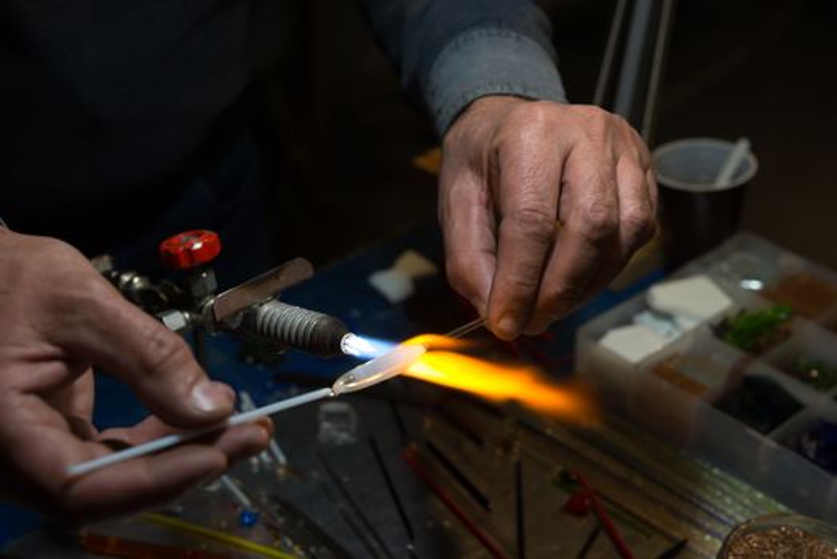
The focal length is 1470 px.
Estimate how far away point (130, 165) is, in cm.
89.2
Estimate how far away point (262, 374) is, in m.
0.92
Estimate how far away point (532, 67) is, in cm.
81.0
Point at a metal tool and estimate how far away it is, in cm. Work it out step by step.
Pixel: (230, 304)
Opposite edges: (96, 259), (361, 339)
Size in pixels = √((361 − 96)² + (339 − 259)²) = 277 px
True size ≈ 12.5 cm
Depth = focal length × true size / size in pixels = 1470 × 12.5 / 277 = 66.3 cm
